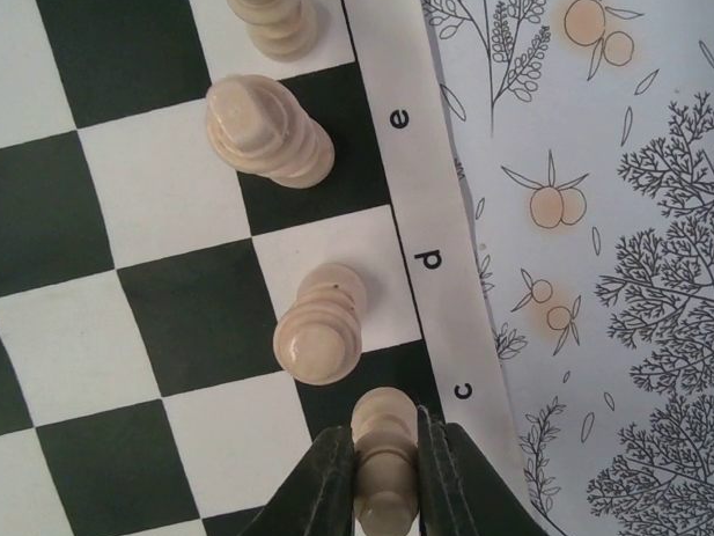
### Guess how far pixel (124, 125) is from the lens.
Its depth is about 13.1 centimeters.

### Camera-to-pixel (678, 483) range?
It's roughly 13.5 centimeters from the lens.

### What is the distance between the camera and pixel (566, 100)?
Pixel (566, 100) sits about 12.5 centimeters away.

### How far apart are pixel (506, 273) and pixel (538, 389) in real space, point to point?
Around 3.4 centimeters.

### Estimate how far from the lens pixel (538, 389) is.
13.4 centimeters.

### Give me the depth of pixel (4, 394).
14.1 centimeters, roughly.

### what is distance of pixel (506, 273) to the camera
Estimated at 13.1 centimeters.

